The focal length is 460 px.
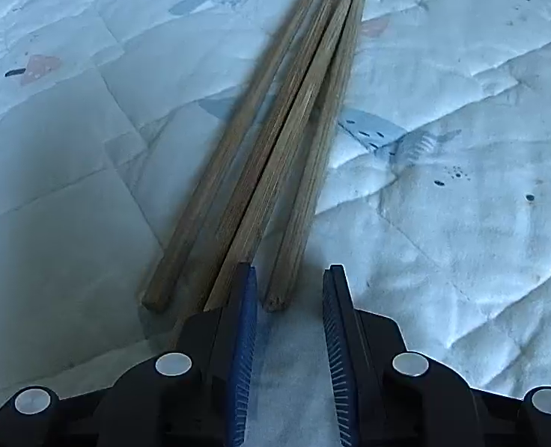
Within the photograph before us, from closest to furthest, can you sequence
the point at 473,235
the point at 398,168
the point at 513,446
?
the point at 513,446, the point at 473,235, the point at 398,168

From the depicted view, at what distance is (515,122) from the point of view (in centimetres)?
15.8

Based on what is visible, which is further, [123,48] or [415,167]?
[123,48]

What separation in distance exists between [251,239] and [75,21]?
0.670 ft

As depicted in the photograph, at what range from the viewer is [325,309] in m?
0.120

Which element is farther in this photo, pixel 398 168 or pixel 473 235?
pixel 398 168

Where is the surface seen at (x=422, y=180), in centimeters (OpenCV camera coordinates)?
(5.0, -1.4, 15.0)

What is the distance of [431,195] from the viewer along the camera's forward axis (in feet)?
0.477

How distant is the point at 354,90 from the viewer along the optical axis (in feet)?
0.588

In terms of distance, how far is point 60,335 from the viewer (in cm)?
13.2

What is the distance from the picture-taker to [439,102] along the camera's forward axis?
170mm

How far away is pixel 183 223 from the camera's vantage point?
15.0 cm

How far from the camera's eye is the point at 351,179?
0.155 meters

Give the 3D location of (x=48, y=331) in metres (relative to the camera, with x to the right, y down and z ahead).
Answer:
(-0.073, 0.037, 0.133)

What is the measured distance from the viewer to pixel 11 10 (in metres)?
0.280

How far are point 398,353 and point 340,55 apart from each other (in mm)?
141

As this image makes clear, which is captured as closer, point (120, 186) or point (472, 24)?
point (120, 186)

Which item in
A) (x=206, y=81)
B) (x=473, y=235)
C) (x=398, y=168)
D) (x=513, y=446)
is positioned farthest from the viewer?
(x=206, y=81)

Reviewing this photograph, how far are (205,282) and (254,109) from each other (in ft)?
0.247

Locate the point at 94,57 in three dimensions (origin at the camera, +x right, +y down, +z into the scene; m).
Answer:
(-0.096, -0.085, 0.219)

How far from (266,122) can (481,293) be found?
0.100 meters

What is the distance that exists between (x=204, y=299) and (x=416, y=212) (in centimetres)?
7.1

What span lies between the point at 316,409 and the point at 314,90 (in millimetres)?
120
